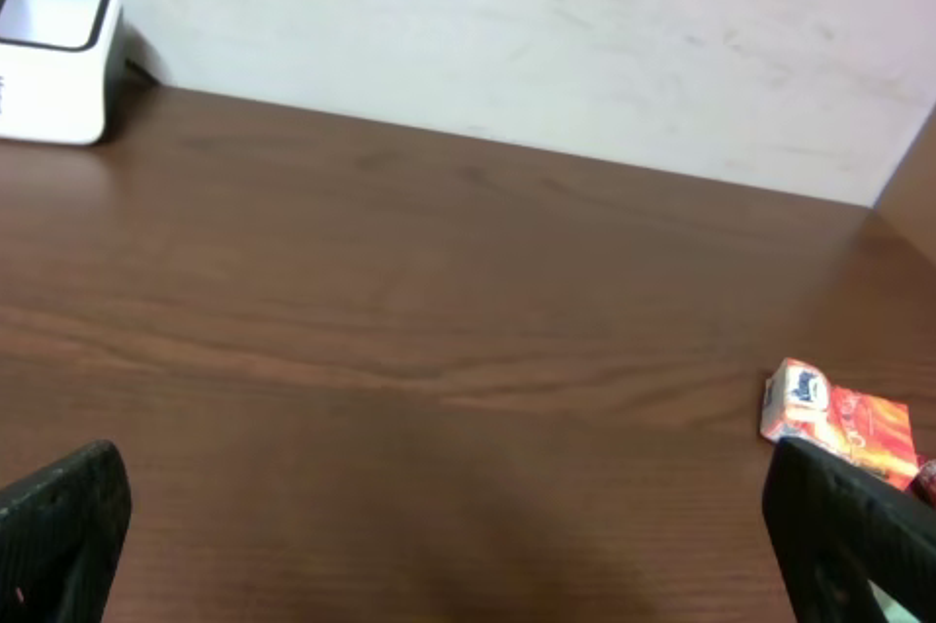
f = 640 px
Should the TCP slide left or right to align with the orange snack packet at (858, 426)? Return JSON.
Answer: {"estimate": "right"}
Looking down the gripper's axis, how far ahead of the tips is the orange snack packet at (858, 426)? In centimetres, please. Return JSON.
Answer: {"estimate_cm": 20.7}
